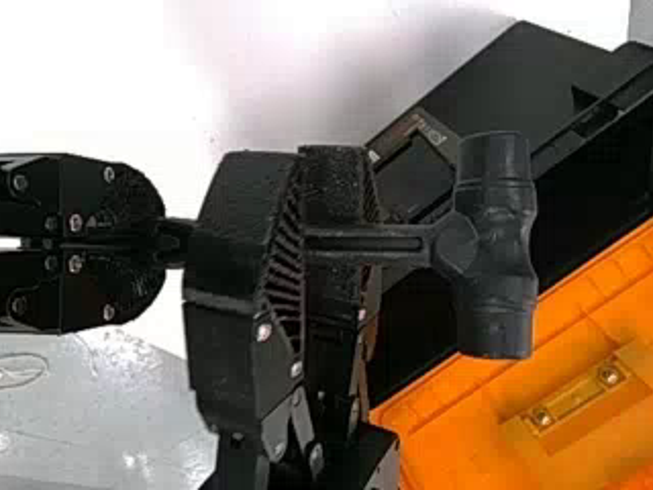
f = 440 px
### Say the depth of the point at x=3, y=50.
About 25.4 centimeters from the camera.

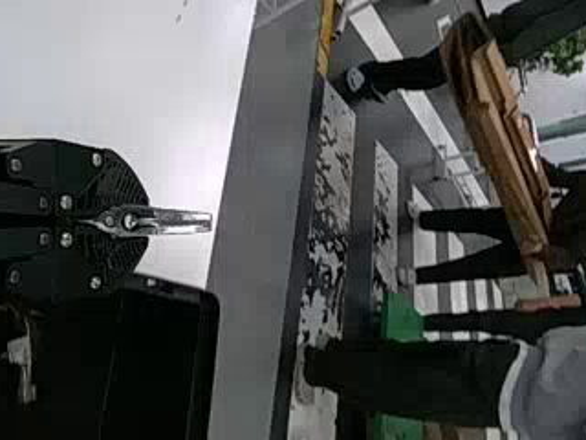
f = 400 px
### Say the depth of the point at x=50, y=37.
About 41.5 centimeters from the camera.

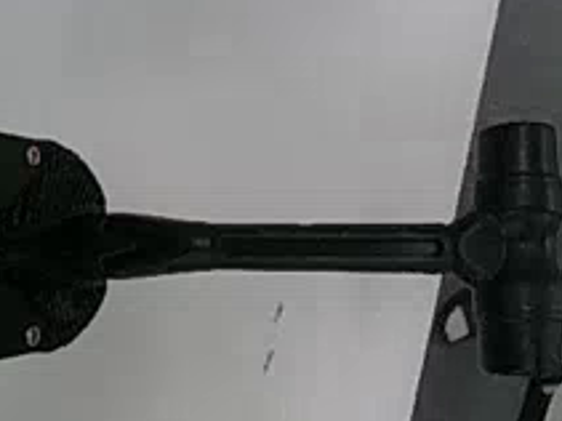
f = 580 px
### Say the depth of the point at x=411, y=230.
About 17.5 centimeters from the camera.

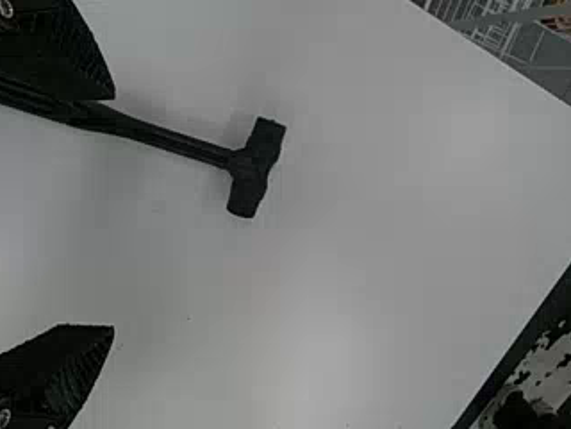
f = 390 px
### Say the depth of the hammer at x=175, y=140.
About 25.2 centimeters from the camera.

